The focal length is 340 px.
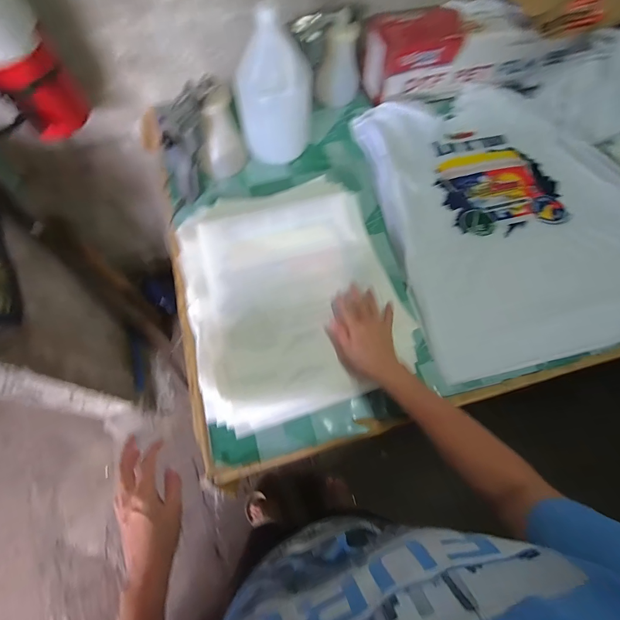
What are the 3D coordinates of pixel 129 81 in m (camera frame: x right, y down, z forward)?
(-0.434, -0.551, 0.830)

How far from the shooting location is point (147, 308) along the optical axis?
134.2 centimetres

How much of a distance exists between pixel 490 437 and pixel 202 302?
1.642 feet

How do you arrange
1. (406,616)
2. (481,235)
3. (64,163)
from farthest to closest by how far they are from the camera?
(64,163) → (481,235) → (406,616)

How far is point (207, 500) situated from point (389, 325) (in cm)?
104.3

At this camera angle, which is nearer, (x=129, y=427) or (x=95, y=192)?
(x=95, y=192)

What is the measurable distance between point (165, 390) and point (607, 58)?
65.66 inches

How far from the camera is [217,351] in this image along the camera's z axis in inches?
23.33

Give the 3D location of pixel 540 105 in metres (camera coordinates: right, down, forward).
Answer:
(0.592, -0.527, 0.887)

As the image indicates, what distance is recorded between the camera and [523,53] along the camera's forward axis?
883 mm

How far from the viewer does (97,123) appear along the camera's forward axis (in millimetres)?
875

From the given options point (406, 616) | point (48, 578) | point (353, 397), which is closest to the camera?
point (406, 616)

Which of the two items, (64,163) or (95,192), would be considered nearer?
(64,163)

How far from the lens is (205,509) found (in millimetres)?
1223

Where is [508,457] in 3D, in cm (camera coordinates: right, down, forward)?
(22.8, 17.0, 39.6)

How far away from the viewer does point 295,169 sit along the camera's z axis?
0.82 metres

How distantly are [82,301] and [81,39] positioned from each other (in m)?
0.71

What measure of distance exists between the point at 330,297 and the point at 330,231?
0.458ft

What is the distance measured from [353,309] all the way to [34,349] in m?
0.81

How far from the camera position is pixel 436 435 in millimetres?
444

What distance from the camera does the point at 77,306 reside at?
3.527 ft

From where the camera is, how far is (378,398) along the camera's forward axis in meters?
0.59

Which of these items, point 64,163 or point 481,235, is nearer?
point 481,235
